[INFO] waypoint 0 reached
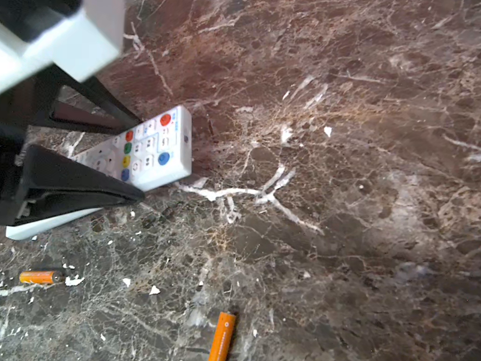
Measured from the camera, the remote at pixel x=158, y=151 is 21 cm away.
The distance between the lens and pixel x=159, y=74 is 34 cm.
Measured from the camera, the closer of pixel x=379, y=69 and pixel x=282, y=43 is pixel x=379, y=69.
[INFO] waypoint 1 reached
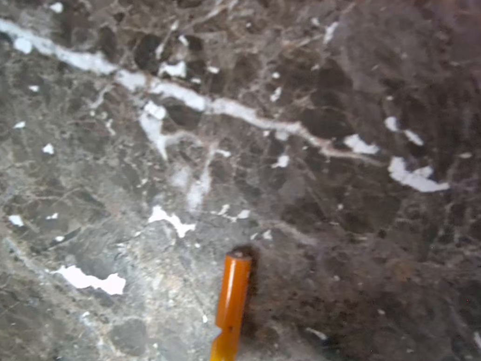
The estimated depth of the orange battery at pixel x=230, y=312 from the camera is 11 cm.
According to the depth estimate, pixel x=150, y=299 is 13 cm from the camera.
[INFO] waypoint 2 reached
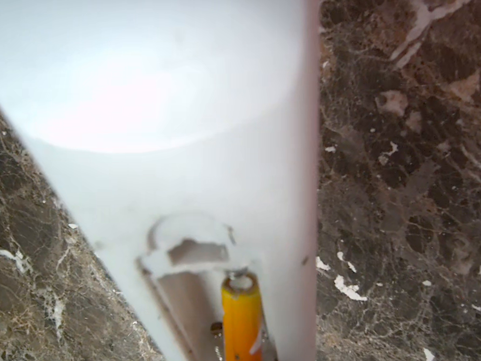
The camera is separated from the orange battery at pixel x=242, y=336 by 7 cm.
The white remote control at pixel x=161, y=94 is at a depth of 4 cm.
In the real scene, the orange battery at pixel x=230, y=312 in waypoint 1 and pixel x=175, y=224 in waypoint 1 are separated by 4 cm, point to point.
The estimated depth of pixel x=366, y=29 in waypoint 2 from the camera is 18 cm.
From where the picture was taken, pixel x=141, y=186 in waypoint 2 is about 5 cm away.
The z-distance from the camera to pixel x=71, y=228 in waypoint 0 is 29 cm.
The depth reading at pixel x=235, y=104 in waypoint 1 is 12 cm.
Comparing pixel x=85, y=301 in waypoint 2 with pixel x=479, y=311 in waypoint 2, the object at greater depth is pixel x=85, y=301 in waypoint 2.
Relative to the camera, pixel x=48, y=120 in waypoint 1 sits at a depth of 14 cm.
